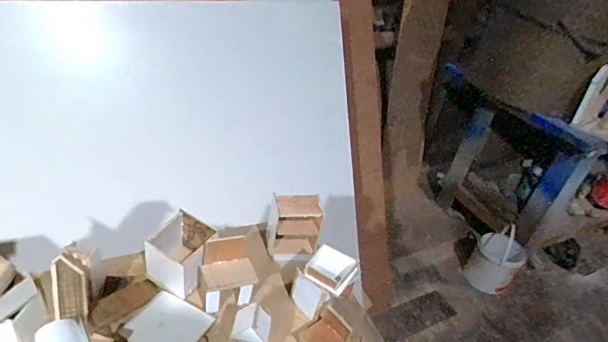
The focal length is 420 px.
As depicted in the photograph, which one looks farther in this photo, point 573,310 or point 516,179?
point 516,179

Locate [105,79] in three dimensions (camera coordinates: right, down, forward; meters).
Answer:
(-0.506, -0.232, 1.045)

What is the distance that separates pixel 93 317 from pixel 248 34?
2.994ft

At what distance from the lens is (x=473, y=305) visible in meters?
1.831

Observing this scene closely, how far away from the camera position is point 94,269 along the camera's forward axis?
613 millimetres

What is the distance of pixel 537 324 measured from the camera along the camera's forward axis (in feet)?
5.471

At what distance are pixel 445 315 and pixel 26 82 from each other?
5.102 feet

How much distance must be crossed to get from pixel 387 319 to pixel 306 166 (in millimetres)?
696

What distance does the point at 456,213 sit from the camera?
227.3 centimetres

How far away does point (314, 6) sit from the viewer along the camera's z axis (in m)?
1.288

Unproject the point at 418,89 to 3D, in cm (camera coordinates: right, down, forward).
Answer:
(56.8, -40.7, 219.6)

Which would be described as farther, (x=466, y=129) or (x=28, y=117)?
(x=466, y=129)

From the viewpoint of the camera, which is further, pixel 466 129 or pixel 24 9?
pixel 466 129

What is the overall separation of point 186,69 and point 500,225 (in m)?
1.614

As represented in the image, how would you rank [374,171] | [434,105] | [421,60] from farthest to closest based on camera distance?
[434,105]
[421,60]
[374,171]

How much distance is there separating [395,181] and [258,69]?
1.306 metres

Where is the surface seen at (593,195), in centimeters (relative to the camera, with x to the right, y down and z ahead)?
(157.9, 14.3, 245.9)

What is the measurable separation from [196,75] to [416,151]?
1.500m

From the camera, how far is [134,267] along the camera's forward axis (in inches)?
26.51

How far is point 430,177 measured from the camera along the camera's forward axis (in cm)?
252.0

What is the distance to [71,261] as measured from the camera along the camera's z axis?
1.822 ft

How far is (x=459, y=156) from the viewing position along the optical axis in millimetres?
2283

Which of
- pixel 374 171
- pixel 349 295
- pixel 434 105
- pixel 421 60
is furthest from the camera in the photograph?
pixel 434 105
